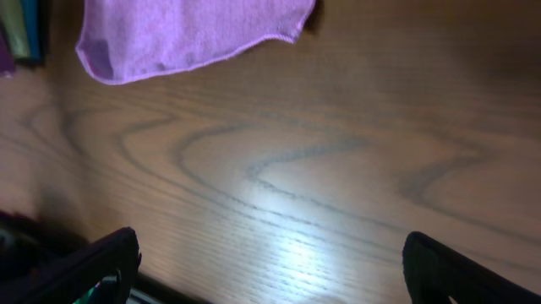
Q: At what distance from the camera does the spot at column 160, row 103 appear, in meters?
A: 0.313 m
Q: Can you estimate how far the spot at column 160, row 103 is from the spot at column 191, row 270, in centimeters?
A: 19.4 cm
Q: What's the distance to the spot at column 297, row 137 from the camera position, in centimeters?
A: 24.9 cm
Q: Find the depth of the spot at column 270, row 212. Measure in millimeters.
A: 265 mm
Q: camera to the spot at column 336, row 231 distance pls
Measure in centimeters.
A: 24.0 cm
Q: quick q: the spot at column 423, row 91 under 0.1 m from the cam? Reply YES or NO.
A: NO
